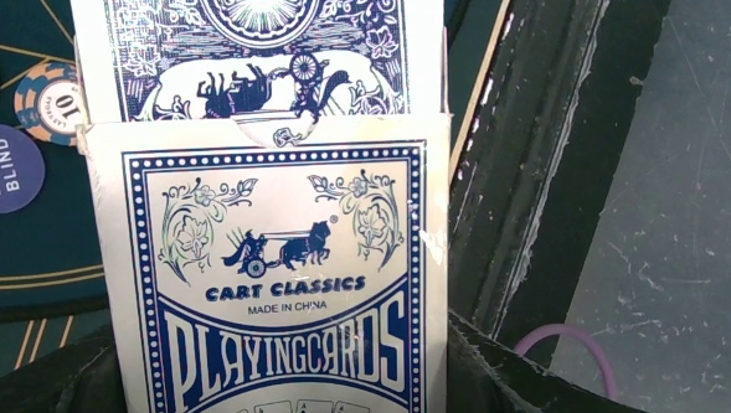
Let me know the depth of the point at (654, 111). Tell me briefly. Depth: 39.3 centimeters.
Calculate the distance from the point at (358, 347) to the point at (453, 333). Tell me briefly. ~2.0 centimeters
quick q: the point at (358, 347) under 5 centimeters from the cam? No.
